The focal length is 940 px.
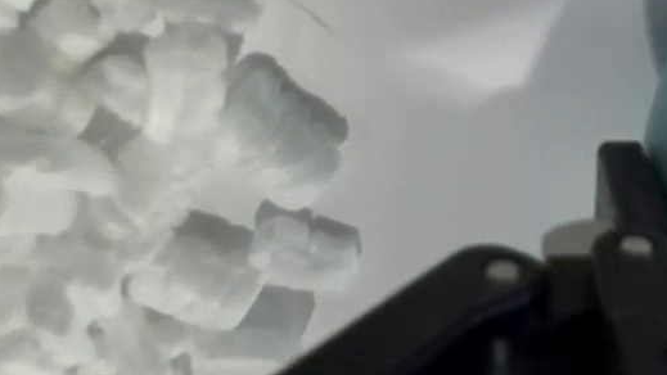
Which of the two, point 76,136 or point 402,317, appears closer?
point 402,317

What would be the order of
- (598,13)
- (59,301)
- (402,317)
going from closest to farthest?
(402,317), (598,13), (59,301)

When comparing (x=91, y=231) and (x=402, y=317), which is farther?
(x=91, y=231)

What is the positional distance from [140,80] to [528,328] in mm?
124

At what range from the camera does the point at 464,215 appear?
23.8 centimetres

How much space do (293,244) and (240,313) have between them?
2.7 cm

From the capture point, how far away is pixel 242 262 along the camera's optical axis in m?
0.246

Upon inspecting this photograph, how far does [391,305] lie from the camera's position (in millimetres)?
116

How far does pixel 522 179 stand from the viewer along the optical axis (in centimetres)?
23.0

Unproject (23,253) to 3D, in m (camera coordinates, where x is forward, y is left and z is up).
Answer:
(0.245, 0.073, -0.015)

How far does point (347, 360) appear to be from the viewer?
0.106 meters

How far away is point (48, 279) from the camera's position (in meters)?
0.249

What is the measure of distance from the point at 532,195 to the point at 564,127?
0.070ft

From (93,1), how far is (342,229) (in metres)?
0.080

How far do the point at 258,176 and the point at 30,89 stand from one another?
0.052m

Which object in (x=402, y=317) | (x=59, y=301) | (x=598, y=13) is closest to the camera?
(x=402, y=317)

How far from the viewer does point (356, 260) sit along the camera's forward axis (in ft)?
0.806

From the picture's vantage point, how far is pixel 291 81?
0.214 m

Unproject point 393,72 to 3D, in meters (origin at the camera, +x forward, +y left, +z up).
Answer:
(0.212, -0.014, 0.026)

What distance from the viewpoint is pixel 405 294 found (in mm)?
118

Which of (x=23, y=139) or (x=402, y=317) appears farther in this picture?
(x=23, y=139)

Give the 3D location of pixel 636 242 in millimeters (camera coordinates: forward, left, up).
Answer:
(125, -41, -8)

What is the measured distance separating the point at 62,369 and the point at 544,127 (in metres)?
0.142
